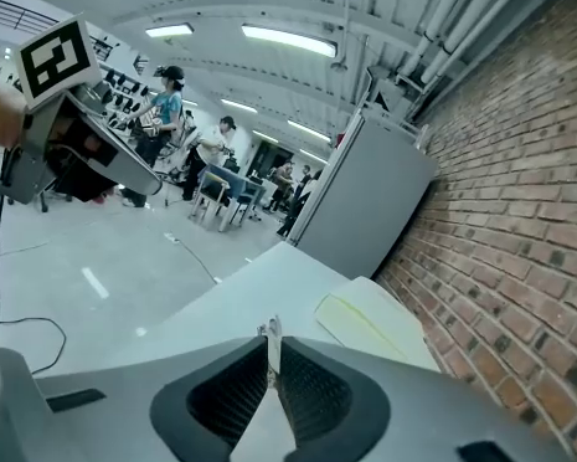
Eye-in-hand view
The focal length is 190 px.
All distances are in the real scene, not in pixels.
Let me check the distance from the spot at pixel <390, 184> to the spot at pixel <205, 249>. 1.80 m
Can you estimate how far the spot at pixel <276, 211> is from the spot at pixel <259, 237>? 1.51 m
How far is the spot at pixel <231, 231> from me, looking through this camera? 2.73 m
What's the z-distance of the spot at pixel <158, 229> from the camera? 1.79 m
